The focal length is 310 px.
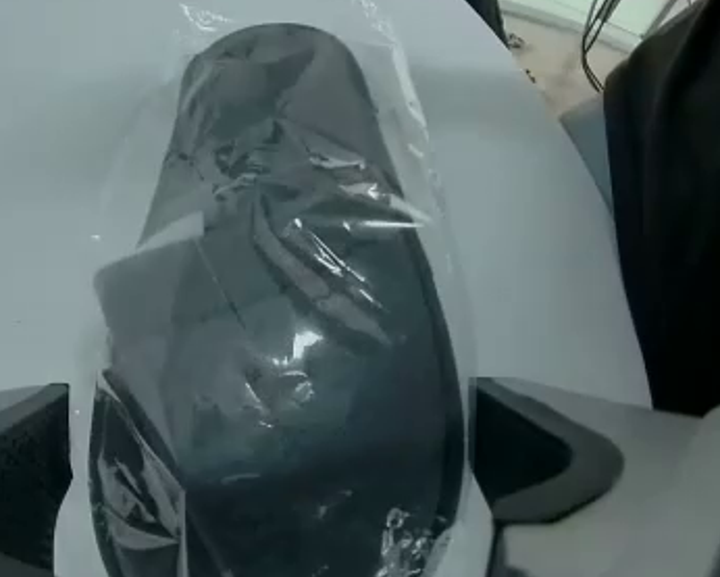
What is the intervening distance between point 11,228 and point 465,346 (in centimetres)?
22.3

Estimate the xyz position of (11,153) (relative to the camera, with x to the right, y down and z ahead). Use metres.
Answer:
(-0.199, -0.073, 0.099)

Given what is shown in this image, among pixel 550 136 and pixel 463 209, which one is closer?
pixel 463 209

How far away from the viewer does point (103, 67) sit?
12.8 centimetres

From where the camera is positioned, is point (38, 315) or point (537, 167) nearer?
point (38, 315)

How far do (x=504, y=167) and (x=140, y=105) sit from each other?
0.703 feet

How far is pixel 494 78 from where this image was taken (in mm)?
202

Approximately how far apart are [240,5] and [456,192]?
0.711ft

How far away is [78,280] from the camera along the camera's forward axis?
0.099 meters

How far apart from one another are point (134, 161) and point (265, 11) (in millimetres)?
163

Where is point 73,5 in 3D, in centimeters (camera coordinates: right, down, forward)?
(-25.5, -26.4, 13.8)

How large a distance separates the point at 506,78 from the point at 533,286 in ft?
0.548

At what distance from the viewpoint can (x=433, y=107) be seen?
17.5cm

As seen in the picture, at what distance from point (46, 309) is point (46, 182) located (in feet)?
0.236

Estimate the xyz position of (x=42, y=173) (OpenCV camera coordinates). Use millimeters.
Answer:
(-164, -56, 103)

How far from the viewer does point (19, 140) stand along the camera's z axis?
0.102m

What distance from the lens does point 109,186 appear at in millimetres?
112

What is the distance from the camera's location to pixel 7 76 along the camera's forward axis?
10.6cm

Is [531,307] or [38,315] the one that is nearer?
[38,315]

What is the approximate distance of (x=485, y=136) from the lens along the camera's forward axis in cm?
17.8

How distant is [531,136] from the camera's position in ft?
0.620
